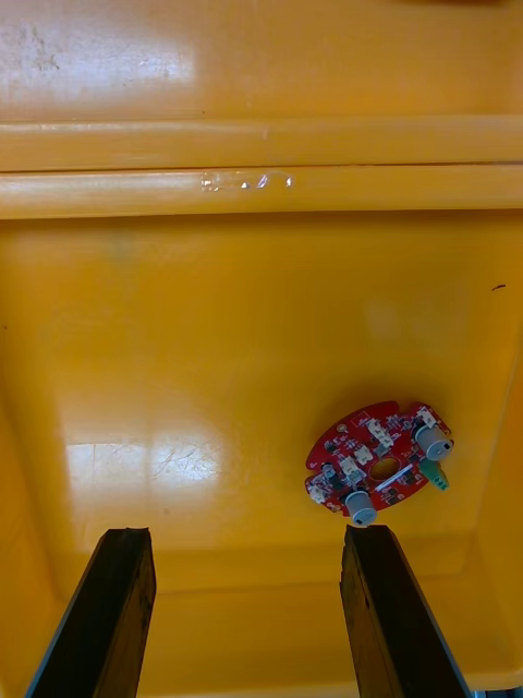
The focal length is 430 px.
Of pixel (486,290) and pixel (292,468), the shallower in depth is pixel (486,290).
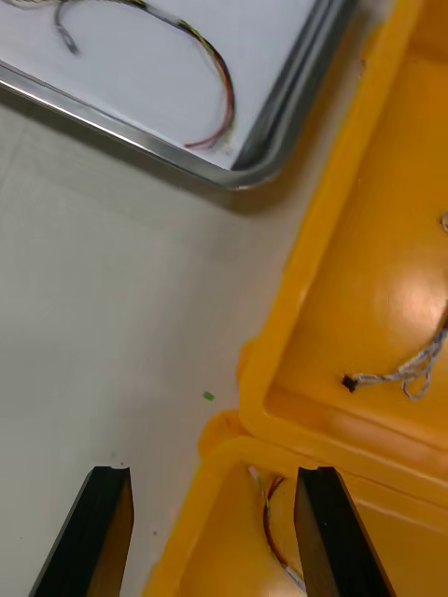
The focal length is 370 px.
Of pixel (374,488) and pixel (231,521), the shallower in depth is pixel (374,488).
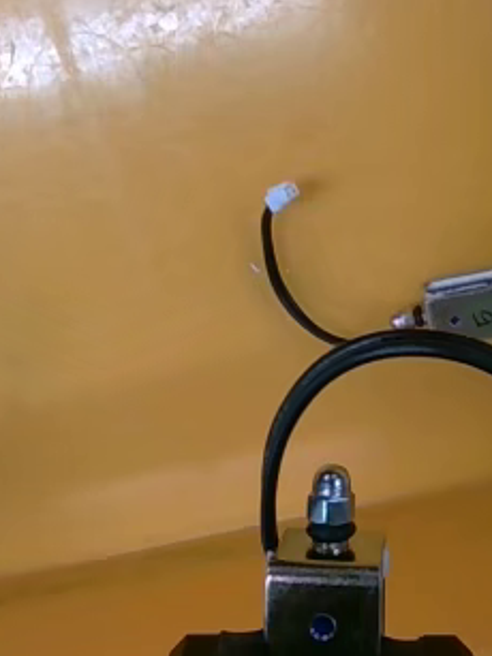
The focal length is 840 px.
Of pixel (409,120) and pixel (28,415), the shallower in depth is pixel (409,120).
